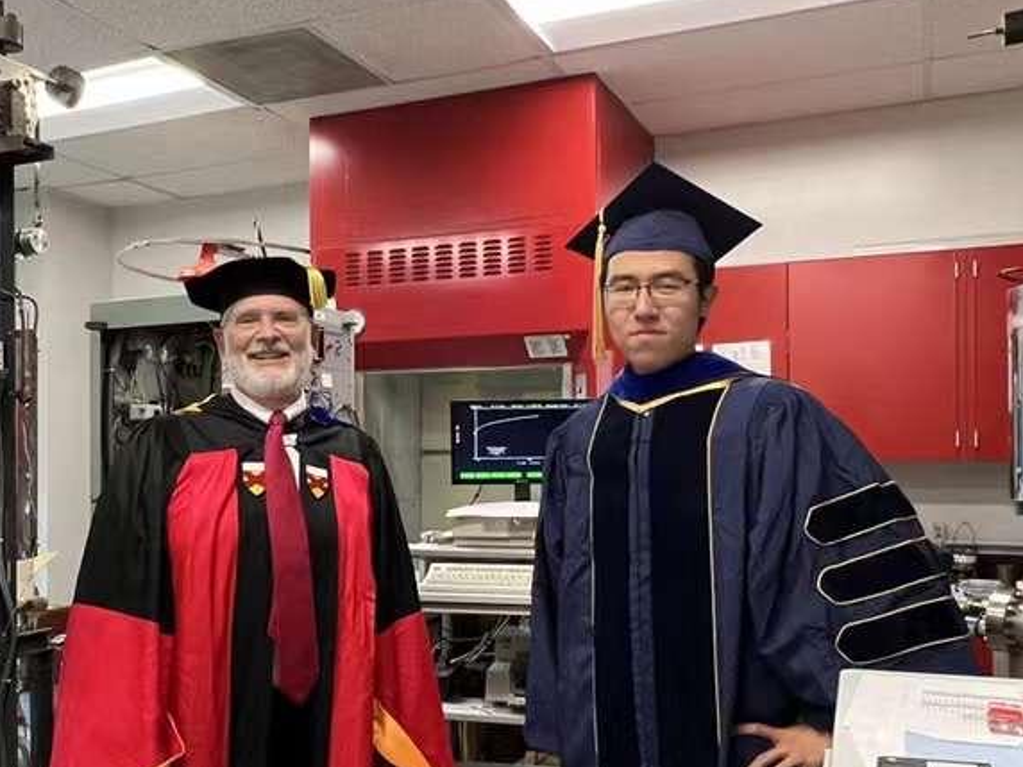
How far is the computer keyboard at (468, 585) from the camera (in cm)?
282.6
